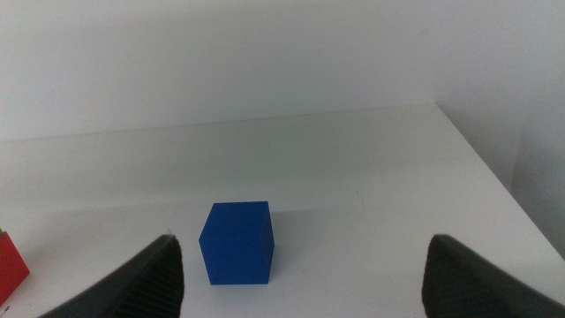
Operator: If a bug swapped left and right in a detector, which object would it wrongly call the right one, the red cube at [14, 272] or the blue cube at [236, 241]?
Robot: the red cube
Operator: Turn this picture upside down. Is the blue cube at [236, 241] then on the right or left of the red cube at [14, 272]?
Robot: left
